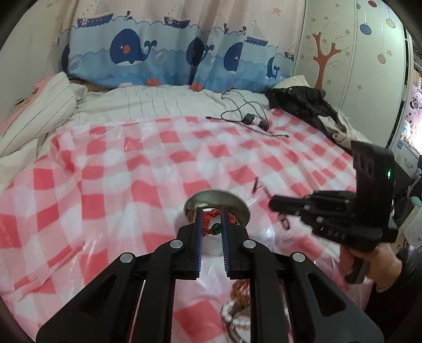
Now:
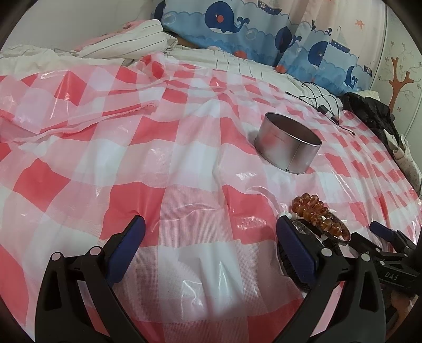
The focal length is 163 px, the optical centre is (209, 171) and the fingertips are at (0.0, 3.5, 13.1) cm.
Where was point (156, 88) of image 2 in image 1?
[73, 209]
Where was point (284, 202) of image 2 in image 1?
[225, 292]
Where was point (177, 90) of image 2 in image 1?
[92, 192]
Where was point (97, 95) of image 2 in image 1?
[30, 228]
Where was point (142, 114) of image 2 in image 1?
[76, 254]
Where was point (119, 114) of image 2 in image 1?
[60, 262]
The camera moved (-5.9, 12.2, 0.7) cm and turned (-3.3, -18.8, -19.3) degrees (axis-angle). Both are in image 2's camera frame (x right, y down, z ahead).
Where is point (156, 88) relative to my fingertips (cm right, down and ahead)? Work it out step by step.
In image 1: (73, 209)
Lens distortion: too large to triangulate
Estimated depth: about 23.7 cm
Right of the camera: about -8.9 cm
Down from the camera: about -14.0 cm
Offset = (right, down, depth) - fingertips = (-8.9, -14.0, 23.7) - (0.0, 3.5, 13.1) = (-8.9, -17.5, 10.6) cm
Would closing now pinch that exact spot? no
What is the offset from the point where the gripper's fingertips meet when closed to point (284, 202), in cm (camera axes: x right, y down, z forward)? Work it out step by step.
In image 1: (225, 292)
Lens distortion: too large to triangulate
Estimated depth: about 16.1 cm
Right of the camera: about 8.1 cm
Down from the camera: about 3.4 cm
Offset = (right, down, depth) - fingertips = (8.1, 3.4, 16.1) - (0.0, 3.5, 13.1) = (8.1, -0.1, 3.0) cm
Would closing now pinch that exact spot? no
